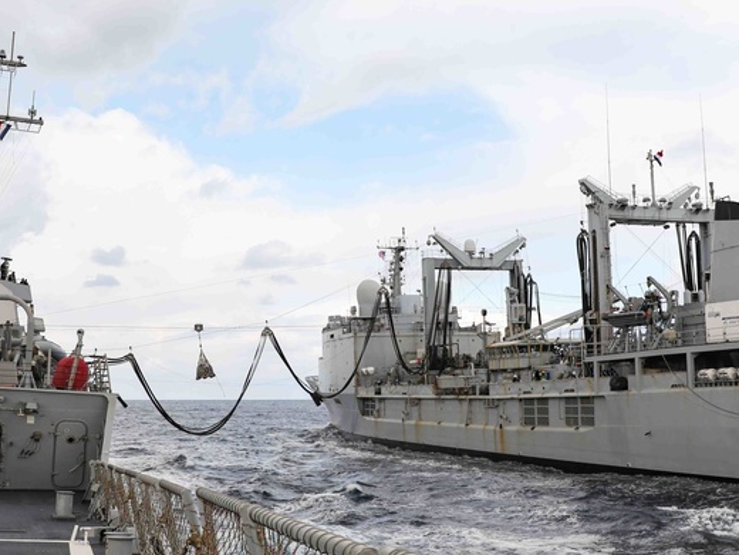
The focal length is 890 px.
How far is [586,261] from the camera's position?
35865 mm

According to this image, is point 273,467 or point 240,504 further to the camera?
point 273,467

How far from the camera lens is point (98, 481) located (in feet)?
40.5

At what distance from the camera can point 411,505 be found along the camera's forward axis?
931 inches

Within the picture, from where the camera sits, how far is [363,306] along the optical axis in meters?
52.5

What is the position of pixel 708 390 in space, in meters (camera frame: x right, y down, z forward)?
(10.21, 3.42, 26.67)

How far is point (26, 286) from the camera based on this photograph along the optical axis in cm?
2243

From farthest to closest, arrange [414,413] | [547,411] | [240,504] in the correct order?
[414,413]
[547,411]
[240,504]

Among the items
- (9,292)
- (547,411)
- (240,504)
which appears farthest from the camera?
(547,411)

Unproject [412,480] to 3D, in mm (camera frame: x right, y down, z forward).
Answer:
(1512, 7068, 30755)

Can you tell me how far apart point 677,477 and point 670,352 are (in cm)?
394

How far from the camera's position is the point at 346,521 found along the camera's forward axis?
2077cm

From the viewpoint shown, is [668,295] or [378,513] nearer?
[378,513]

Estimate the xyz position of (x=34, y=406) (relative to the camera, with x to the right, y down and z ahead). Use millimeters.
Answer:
(-5476, 2115, 14541)

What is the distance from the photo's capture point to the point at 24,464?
14.6 m

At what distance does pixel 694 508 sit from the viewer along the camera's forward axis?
2153 centimetres

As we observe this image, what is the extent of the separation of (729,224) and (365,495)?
15.6 m

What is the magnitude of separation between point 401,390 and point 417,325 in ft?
21.8

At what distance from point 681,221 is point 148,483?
30.1 metres

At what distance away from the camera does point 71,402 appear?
1479 cm

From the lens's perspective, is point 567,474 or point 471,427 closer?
point 567,474

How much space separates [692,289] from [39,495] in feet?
84.7

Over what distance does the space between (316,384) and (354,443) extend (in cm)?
557
